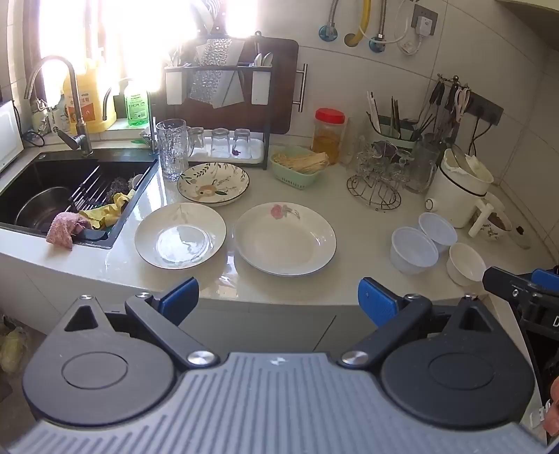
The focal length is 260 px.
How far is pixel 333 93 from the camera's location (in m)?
0.754

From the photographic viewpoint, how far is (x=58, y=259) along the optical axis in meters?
0.420

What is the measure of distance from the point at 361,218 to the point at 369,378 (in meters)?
0.614

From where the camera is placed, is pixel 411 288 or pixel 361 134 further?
pixel 361 134

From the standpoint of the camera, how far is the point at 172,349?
6.1 cm

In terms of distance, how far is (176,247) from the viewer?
495mm

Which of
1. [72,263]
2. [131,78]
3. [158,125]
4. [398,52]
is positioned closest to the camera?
[72,263]

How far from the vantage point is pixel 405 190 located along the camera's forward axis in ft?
2.538

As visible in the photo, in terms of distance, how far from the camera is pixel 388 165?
2.311 ft

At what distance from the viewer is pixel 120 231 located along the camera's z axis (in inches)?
20.20

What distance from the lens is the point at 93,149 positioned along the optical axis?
77.5cm

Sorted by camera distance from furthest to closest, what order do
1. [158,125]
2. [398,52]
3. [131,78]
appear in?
[131,78] → [398,52] → [158,125]

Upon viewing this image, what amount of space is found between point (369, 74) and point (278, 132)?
1.160 feet

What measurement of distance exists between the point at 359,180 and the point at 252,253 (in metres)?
0.437

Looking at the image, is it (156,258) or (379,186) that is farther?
(379,186)

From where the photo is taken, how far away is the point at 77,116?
641 mm

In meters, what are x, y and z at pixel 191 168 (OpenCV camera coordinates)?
(-0.233, -0.137, 0.674)

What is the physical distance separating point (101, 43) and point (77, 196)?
2.003 ft

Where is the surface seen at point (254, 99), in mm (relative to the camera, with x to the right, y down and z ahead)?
(-63, -309, 629)

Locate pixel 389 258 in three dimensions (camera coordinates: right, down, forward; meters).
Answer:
(0.243, 0.086, 0.542)

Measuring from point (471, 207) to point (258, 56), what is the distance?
2.298ft

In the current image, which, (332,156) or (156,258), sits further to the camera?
(332,156)

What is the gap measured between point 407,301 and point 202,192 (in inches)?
23.74
